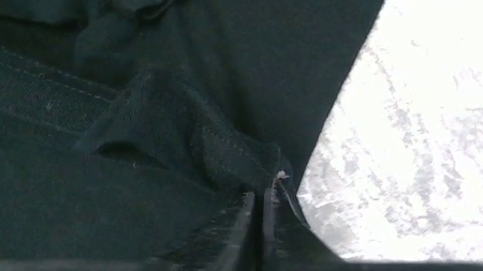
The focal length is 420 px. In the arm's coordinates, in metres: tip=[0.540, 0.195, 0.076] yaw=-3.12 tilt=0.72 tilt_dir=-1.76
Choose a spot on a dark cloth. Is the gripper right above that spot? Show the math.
Dark cloth: at (217, 4)
Going straight down, the gripper lands at: (251, 165)
Error right in the picture ≈ -0.013 m
Error up in the picture ≈ 0.069 m
Picture right, in the arm's axes = (cos(yaw), sin(yaw)) = (cos(-3.12), sin(-3.12)) = (-1.000, -0.022)
Picture up, in the arm's axes = (-sin(yaw), cos(yaw)) = (0.022, -1.000)
Move = error right × picture right + error up × picture up = -0.013 × (-1.000, -0.022) + 0.069 × (0.022, -1.000) = (0.015, -0.069) m
New position = tip + move = (0.540, 0.195) + (0.015, -0.069) = (0.555, 0.126) m
Length of the move = √(0.015² + (-0.069)²) = 0.071 m
Lined up (within 0.02 m)? 0.071 ≥ 0.02, so no
